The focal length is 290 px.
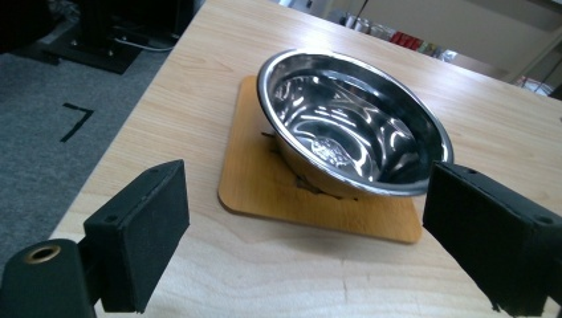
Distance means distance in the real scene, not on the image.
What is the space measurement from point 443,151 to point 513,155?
197 mm

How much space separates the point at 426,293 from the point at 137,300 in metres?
0.166

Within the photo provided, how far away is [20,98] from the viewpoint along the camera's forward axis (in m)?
0.939

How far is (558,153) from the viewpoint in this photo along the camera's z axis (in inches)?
13.71

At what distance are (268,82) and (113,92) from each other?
1111mm

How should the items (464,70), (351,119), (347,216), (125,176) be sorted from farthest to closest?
(464,70) → (351,119) → (347,216) → (125,176)

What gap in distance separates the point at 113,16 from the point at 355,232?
5.245 ft

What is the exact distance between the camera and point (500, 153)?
0.307 m

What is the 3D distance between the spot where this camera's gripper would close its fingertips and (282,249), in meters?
0.066

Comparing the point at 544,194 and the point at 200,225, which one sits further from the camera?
the point at 544,194

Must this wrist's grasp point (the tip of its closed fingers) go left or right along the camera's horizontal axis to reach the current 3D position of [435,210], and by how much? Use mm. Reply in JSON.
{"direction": "right", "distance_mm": 42}

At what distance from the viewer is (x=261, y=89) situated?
0.169 meters

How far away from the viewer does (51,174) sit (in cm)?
80.9

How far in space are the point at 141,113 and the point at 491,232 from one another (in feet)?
0.662

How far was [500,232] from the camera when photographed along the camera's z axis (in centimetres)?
7.0

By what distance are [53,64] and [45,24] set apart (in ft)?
0.518

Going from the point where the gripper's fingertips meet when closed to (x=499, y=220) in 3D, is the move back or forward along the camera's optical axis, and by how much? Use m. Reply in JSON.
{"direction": "back", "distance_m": 0.043}

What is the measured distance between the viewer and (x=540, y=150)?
0.338 metres

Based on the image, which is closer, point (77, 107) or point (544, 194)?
point (544, 194)

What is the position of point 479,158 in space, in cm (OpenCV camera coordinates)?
(19.9, -0.1, 28.6)

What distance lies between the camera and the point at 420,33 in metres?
1.644

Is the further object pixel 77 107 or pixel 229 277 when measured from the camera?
pixel 77 107

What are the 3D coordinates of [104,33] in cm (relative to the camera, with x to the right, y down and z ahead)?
(-72.6, -51.5, 117.0)

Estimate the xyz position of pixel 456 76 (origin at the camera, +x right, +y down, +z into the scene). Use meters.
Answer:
(0.256, -0.121, 0.417)

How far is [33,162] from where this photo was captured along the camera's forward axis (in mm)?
815

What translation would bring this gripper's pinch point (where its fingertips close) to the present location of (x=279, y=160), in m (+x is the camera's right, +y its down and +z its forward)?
(-0.011, -0.006, 0.087)

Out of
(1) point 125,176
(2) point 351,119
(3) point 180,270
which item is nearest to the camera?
(3) point 180,270
